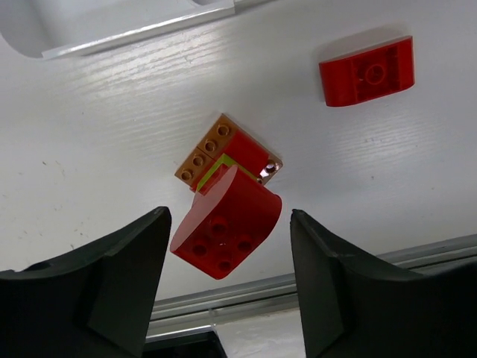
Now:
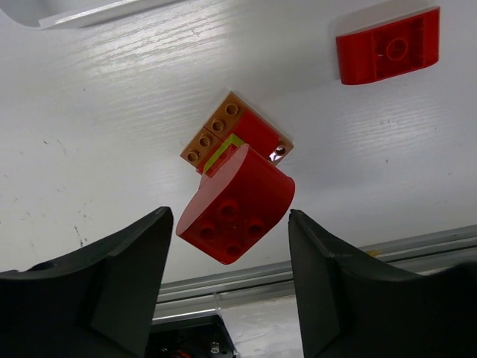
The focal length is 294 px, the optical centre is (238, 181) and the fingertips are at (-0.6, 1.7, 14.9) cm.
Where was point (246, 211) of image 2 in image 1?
[235, 228]
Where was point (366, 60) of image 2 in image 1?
[347, 84]
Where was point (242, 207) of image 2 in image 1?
[232, 225]
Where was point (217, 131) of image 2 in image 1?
[209, 151]
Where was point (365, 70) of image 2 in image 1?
[347, 93]
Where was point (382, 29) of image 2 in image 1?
[360, 56]
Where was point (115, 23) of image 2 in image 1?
[112, 52]
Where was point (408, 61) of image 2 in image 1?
[387, 85]
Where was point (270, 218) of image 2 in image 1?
[258, 234]
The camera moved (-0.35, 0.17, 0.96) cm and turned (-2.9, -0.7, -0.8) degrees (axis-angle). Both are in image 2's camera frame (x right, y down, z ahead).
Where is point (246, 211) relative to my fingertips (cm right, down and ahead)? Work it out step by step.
In image 1: (235, 228)
Lens distortion: small
Corrected for the turn = (235, 228) rotated by (2.9, 0.7, 0.8) degrees = (238, 213)
Disparity in x = 238 - 246 = -8 px, too small to triangulate
Estimated depth ≈ 13.6 cm
Right of the camera = (x - centre x) × depth / focal length = (246 - 238) × 13.6 / 294 = 0.4 cm
Down from the camera = (y - centre y) × depth / focal length = (211 - 181) × 13.6 / 294 = 1.4 cm
From the fingertips = (right, down, depth) - fingertips = (0.4, 1.4, 13.6) - (-0.6, 1.7, 14.9) = (1.0, -0.3, -1.3) cm
If I closed now, would that point be between the fingertips? maybe
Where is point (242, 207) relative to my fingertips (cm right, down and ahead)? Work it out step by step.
In image 1: (232, 225)
Lens distortion: small
Corrected for the turn = (232, 225) rotated by (2.9, 0.7, 0.8) degrees = (235, 210)
Disparity in x = 235 - 242 = -7 px, too small to triangulate
Estimated depth ≈ 13.5 cm
Right of the camera = (x - centre x) × depth / focal length = (242 - 238) × 13.5 / 294 = 0.2 cm
Down from the camera = (y - centre y) × depth / focal length = (207 - 181) × 13.5 / 294 = 1.2 cm
From the fingertips = (right, down, depth) - fingertips = (0.2, 1.2, 13.5) - (-0.6, 1.7, 14.9) = (0.8, -0.5, -1.4) cm
If I closed now, would that point be between the fingertips? maybe
